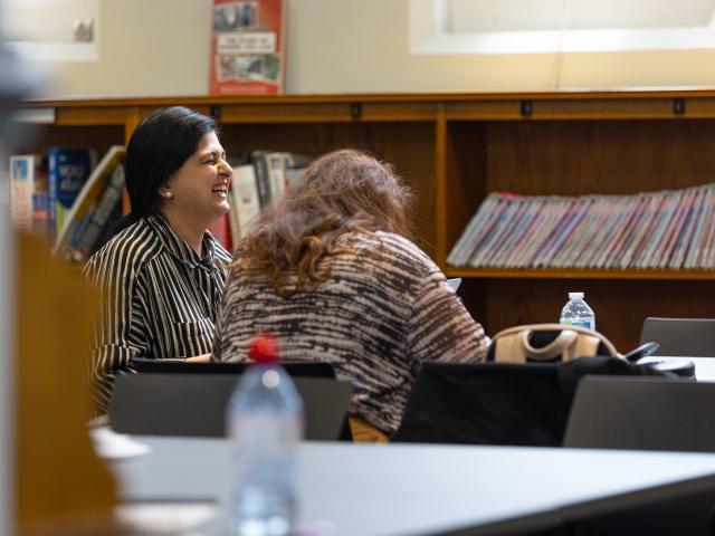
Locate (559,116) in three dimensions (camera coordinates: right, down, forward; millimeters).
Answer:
(661, -496, 7332)

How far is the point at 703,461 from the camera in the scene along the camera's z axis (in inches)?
108

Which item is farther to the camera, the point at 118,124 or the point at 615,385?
the point at 118,124

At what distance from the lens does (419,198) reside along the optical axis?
27.2 ft

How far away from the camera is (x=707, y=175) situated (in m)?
7.86

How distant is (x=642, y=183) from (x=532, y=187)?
1.39ft

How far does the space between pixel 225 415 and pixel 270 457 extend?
5.08 ft

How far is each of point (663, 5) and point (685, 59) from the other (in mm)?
289

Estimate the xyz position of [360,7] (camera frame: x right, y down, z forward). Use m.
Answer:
(0.01, -0.95, 8.14)

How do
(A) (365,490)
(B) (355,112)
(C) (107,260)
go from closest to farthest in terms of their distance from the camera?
(A) (365,490) < (C) (107,260) < (B) (355,112)

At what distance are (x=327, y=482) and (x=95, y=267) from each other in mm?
3081

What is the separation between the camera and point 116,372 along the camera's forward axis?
17.4 ft

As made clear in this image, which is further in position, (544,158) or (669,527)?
(544,158)

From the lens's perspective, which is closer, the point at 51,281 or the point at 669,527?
the point at 51,281

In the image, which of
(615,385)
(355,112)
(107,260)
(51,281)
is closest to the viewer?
(51,281)

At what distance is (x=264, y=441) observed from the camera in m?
2.04

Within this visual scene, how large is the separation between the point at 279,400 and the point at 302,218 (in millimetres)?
2462

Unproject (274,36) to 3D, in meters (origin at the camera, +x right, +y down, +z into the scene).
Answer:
(-0.30, -0.85, 8.19)

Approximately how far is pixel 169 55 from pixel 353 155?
3.77 m

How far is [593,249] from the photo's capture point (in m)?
7.56

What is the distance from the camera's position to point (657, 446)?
3.43 meters

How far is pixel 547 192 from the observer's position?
26.7 ft

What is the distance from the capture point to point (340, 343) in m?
4.31
